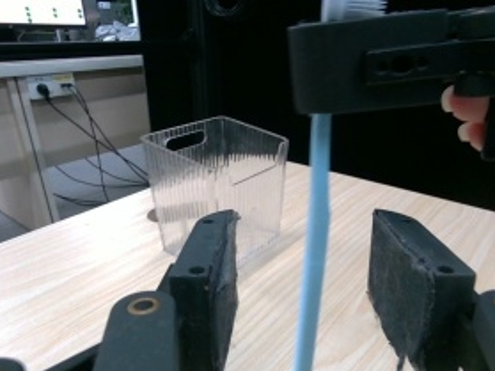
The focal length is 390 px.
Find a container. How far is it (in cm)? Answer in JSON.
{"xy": [213, 158], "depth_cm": 40.4}
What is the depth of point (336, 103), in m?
0.09
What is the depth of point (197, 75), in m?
1.27
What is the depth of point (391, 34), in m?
0.09
